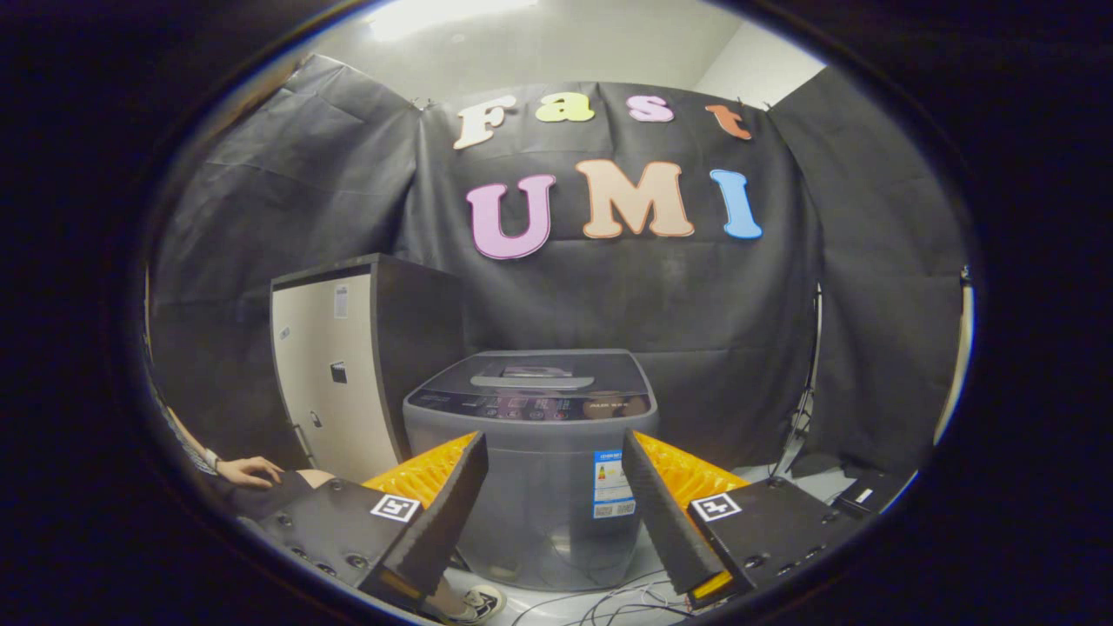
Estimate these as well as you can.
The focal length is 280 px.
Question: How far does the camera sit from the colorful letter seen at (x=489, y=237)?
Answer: Somewhere near 0.842 m.

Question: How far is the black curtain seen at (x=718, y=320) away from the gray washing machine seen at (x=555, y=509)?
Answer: approx 0.721 m

